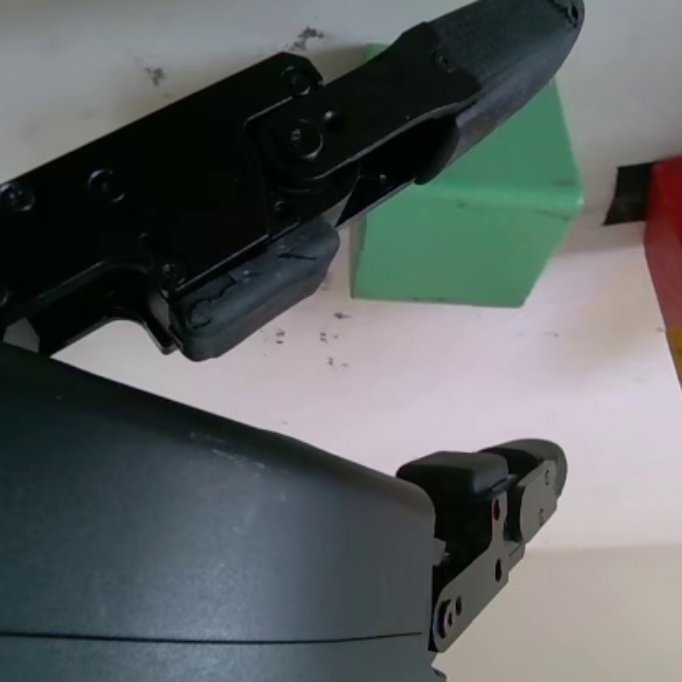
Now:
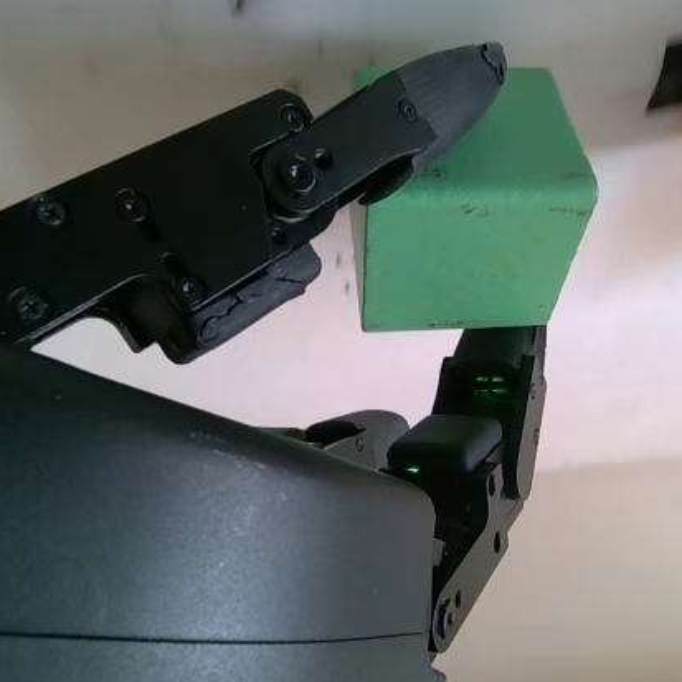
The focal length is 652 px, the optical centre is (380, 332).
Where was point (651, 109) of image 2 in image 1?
[608, 225]
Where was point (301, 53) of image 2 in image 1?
hidden
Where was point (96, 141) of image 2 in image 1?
hidden
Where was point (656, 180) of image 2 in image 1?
[616, 284]
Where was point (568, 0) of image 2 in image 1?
hidden
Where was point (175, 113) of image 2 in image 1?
hidden
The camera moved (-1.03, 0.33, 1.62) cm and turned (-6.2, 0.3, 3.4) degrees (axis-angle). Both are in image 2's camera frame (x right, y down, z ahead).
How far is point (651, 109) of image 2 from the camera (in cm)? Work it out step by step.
Match in image 1: (608, 225)
Lens distortion: small
Without the rotation = (608, 225) rotated by (6.2, -0.3, -3.4) degrees = (601, 138)
Disparity in x = 601 − 651 = -50 px
Pixels from centre = 601 − 380 = 221 px
Depth = (focal length × move right − pixels from centre × move ahead) / disparity = (652 × (-1.03) − 221 × 1.62) / (-50) = (-671.56 − 358.02) / (-50) = -1029.58 / (-50) = 20.6 cm
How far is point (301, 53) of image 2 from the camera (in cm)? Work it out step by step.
Match in image 1: hidden, so can't triangulate
Estimated depth ≈ 17.1 cm
